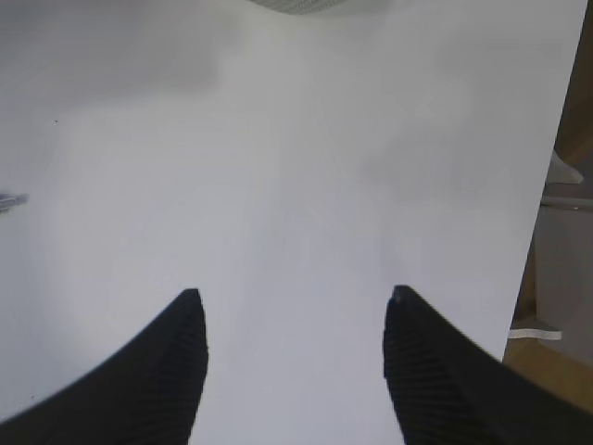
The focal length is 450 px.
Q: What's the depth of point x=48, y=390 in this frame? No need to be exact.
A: Approximately 295 millimeters.
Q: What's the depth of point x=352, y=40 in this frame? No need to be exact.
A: Approximately 353 millimeters.
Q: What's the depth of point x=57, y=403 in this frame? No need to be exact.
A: Approximately 70 millimeters.
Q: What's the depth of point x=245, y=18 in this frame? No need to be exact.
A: Approximately 321 millimeters.
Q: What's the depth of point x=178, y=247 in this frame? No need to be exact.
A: Approximately 318 millimeters.
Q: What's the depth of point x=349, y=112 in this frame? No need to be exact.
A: Approximately 357 millimeters.
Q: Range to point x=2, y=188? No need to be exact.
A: Approximately 277 millimeters.
